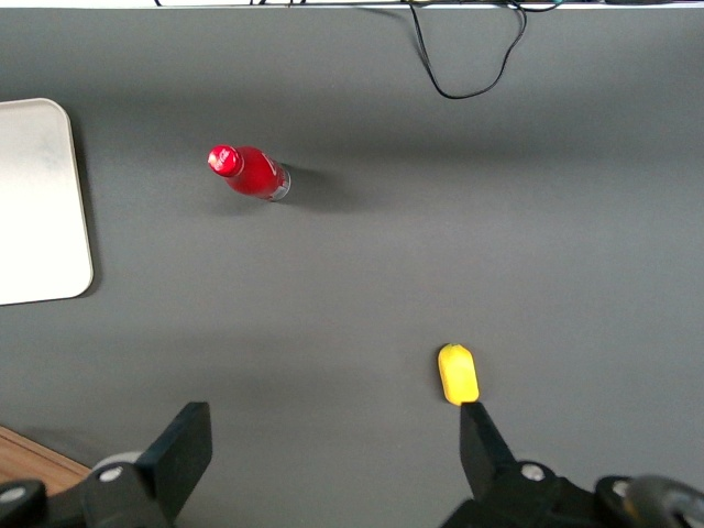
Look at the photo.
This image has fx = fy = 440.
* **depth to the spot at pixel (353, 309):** 615 mm.
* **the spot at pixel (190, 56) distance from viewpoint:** 582 mm.
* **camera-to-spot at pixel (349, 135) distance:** 591 mm.
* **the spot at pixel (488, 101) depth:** 586 mm.
